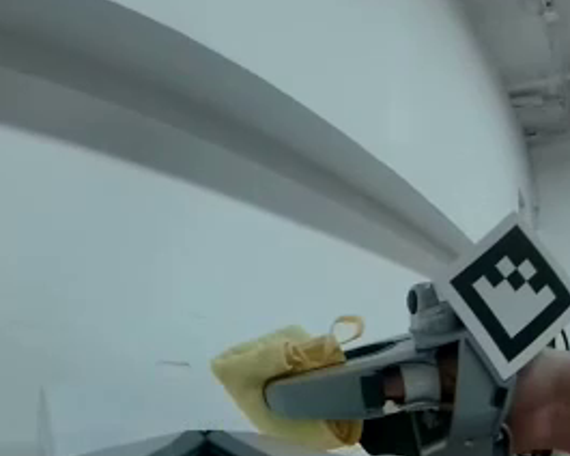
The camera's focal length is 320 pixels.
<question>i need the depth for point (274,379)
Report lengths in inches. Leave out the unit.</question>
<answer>7.8</answer>
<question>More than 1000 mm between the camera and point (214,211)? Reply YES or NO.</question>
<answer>NO.</answer>
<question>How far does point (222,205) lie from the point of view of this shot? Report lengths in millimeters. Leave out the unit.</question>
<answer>651</answer>
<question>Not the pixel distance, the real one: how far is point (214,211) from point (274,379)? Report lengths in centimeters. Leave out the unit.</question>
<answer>47.3</answer>
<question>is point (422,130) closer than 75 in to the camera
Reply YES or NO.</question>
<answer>YES.</answer>
